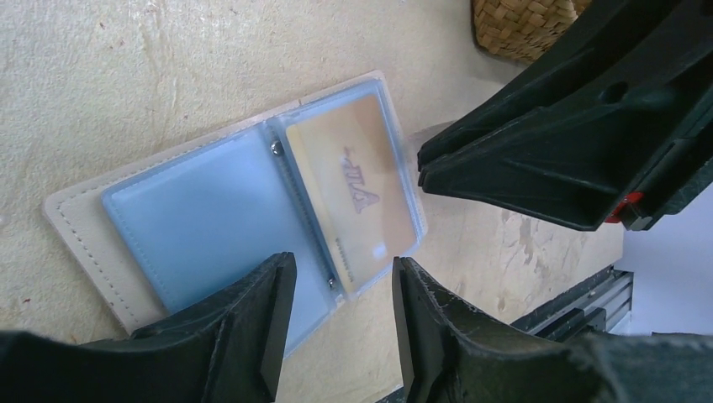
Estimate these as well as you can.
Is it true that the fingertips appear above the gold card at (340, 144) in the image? no
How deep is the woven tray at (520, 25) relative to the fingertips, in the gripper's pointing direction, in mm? 168 millimeters
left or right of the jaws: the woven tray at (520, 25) right
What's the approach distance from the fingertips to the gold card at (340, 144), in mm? 52 millimeters
